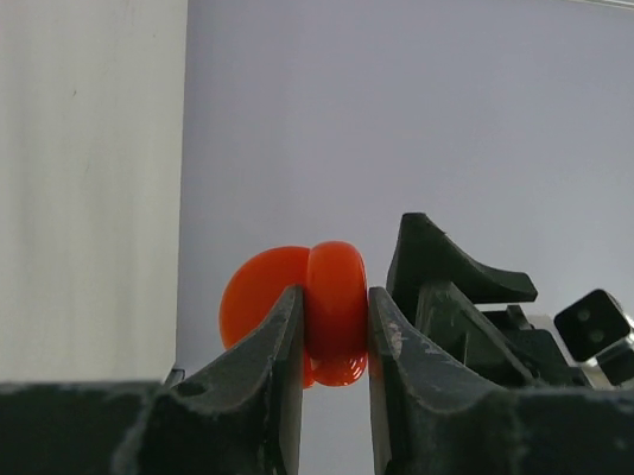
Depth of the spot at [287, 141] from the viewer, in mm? 787 mm.
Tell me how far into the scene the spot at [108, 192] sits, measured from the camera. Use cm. 40.8 cm.
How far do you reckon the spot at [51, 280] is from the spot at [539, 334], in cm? 31.8 cm.
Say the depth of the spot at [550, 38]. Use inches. 31.4 in.
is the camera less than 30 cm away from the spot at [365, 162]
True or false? False.
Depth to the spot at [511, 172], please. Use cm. 83.2 cm.
